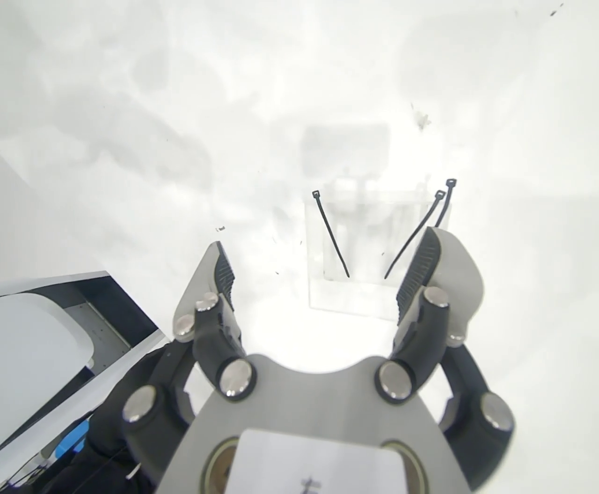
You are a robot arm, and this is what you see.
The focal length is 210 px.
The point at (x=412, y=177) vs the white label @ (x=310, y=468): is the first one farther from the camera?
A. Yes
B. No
A.
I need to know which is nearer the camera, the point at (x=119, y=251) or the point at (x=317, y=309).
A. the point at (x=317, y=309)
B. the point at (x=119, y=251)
A.
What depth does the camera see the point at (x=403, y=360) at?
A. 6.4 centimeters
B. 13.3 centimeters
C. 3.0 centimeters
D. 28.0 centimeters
A.
